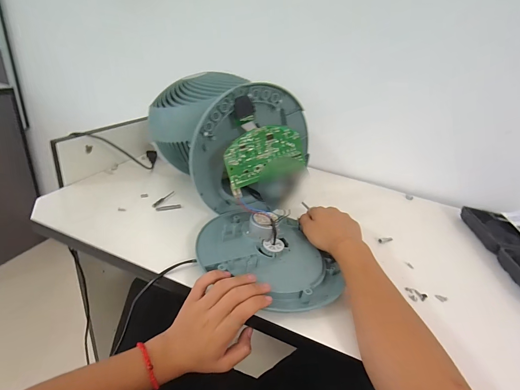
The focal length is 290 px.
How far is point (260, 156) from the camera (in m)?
0.467
